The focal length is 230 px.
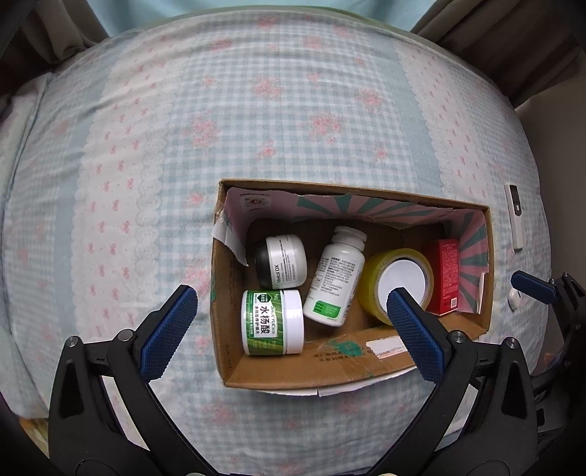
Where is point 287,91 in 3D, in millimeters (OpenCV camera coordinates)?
(-7, -202, 299)

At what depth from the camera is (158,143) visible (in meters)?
0.261

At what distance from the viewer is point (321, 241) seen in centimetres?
26.4

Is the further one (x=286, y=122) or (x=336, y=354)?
(x=286, y=122)

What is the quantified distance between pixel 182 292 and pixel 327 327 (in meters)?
0.200

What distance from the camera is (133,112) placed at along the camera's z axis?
26.2 centimetres

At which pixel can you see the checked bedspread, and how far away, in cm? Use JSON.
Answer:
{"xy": [256, 127], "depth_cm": 28.3}

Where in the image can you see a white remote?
(514, 215)

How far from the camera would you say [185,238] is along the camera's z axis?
0.248 metres

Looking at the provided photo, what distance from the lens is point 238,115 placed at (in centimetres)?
28.2

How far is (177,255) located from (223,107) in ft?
0.699

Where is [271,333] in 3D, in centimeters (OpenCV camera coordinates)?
(-1.8, 9.5, 18.1)

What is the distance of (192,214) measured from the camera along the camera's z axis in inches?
10.00

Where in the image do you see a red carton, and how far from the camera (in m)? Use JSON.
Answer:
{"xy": [445, 275], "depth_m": 0.242}

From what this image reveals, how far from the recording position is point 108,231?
23.3 centimetres

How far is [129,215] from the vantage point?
9.51 inches

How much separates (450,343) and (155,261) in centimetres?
28.8

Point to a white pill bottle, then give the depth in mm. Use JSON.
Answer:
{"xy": [334, 278], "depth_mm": 220}

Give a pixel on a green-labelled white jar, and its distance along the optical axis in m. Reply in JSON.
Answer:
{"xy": [272, 322], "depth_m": 0.184}

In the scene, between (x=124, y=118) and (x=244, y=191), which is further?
(x=124, y=118)

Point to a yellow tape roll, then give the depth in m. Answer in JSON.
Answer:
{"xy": [399, 282], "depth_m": 0.233}

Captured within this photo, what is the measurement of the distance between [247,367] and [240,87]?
36.3cm
